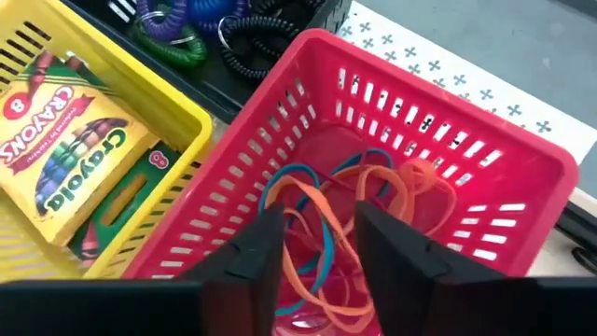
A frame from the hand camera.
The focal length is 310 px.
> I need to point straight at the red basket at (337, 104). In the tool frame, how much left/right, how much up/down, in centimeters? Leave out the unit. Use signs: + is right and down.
[1, -3]
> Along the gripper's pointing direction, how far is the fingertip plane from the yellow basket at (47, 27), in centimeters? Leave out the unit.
10
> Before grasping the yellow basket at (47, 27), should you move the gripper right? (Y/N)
N
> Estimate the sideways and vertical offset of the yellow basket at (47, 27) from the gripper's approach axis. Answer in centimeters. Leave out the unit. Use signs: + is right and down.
[-16, -7]
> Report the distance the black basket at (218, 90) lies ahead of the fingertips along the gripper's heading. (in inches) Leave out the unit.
4
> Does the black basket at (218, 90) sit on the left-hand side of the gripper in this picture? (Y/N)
Y
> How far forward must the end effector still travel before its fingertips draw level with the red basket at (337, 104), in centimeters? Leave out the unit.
6
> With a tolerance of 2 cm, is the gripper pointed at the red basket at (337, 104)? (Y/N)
N
